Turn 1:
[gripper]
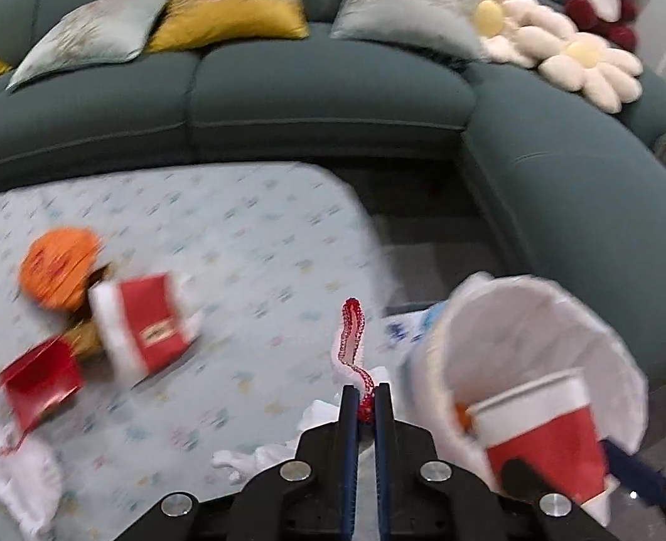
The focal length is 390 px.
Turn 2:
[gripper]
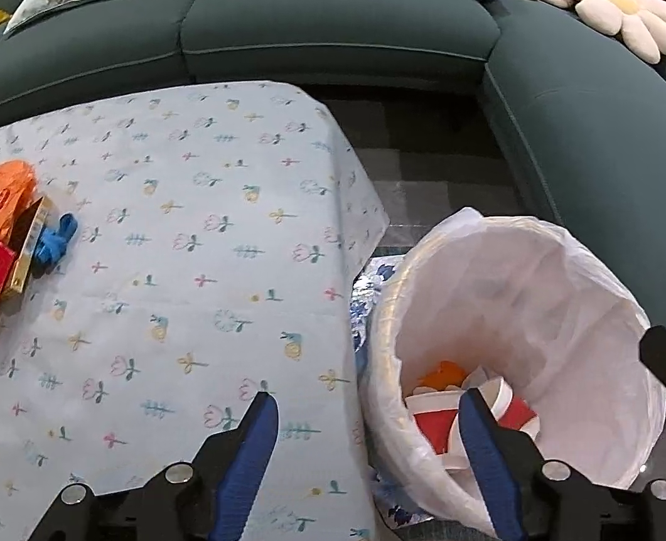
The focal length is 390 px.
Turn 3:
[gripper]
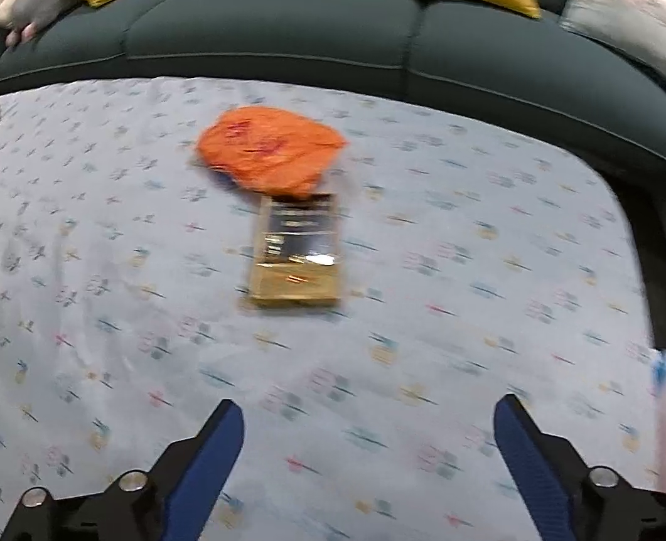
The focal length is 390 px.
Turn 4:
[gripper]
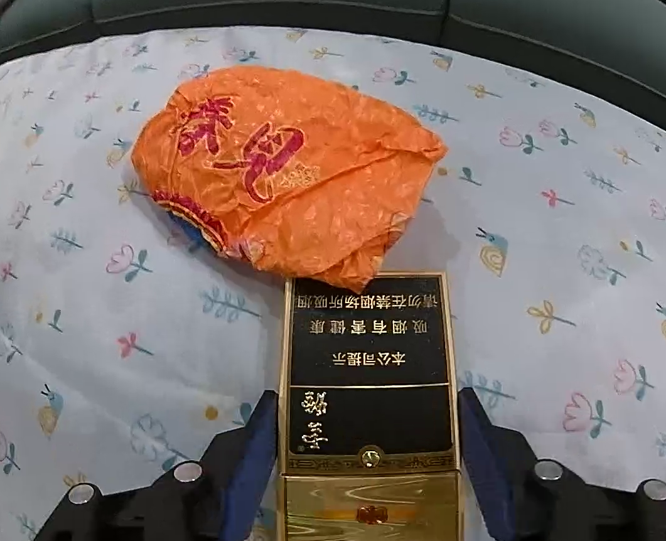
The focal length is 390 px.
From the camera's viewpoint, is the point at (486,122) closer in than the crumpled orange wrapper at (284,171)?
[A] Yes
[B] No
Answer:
[B] No
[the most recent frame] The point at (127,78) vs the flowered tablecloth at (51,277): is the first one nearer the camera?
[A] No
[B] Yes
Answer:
[A] No
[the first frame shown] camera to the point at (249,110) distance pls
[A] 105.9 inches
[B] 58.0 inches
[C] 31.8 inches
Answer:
[C] 31.8 inches
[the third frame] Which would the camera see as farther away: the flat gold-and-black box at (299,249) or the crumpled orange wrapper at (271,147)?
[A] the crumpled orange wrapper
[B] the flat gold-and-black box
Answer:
[A] the crumpled orange wrapper
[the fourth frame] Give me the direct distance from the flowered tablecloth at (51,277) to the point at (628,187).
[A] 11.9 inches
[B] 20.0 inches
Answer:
[A] 11.9 inches
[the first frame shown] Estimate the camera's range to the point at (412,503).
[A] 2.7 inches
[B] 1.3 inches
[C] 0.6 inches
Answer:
[A] 2.7 inches
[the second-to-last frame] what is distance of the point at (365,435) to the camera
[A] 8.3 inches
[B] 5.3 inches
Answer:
[A] 8.3 inches
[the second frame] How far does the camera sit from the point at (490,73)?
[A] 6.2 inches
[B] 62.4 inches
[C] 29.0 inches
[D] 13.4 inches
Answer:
[C] 29.0 inches
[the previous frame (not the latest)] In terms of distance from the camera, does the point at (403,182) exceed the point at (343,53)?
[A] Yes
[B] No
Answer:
[B] No
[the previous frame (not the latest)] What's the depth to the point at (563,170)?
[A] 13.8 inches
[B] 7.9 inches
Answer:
[A] 13.8 inches
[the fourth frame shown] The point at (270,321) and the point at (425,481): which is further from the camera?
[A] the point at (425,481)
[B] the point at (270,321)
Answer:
[B] the point at (270,321)
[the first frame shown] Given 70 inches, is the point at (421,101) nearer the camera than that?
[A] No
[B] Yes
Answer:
[B] Yes
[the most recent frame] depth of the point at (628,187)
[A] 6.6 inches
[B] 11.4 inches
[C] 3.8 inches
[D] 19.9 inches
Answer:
[A] 6.6 inches
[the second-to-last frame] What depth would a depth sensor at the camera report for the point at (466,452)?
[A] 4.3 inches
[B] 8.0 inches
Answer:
[B] 8.0 inches
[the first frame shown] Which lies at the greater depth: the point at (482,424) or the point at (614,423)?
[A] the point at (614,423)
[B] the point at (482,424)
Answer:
[A] the point at (614,423)
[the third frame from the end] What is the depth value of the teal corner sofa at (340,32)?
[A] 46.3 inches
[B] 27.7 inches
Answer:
[B] 27.7 inches
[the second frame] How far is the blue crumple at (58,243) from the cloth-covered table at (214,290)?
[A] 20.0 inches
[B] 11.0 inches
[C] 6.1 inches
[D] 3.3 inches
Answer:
[C] 6.1 inches
